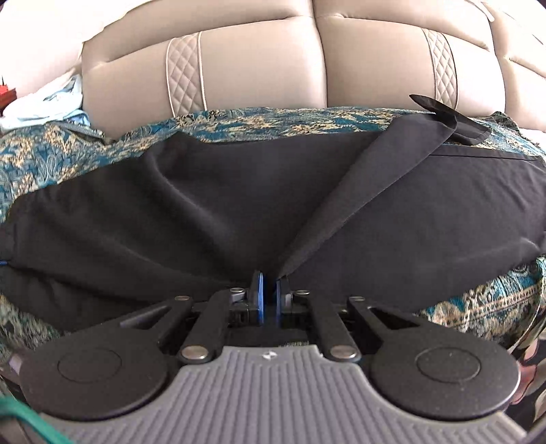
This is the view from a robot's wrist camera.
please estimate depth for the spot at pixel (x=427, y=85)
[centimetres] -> 48.8 centimetres.
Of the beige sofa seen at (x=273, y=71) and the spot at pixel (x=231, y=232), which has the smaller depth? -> The spot at pixel (x=231, y=232).
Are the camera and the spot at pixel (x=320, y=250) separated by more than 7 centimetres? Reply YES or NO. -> YES.
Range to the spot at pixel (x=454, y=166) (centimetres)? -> 20.3 centimetres.
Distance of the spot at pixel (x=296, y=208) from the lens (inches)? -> 7.4 inches.
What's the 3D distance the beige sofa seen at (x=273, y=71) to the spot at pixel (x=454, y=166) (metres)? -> 0.447 metres.
